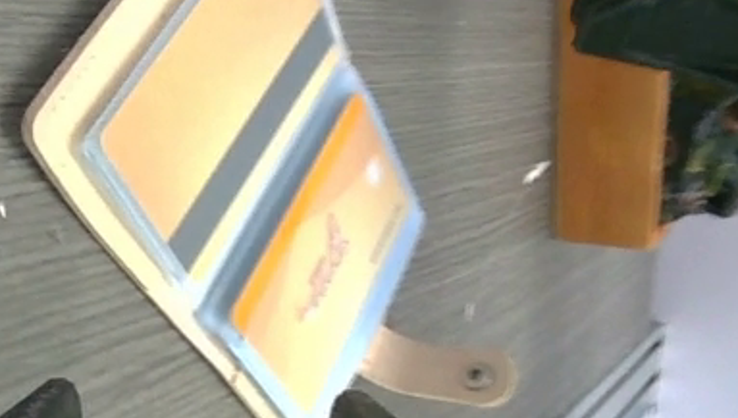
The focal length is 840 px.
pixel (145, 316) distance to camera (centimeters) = 20.0
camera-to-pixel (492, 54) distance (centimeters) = 37.0
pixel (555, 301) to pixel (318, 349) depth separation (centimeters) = 22.9
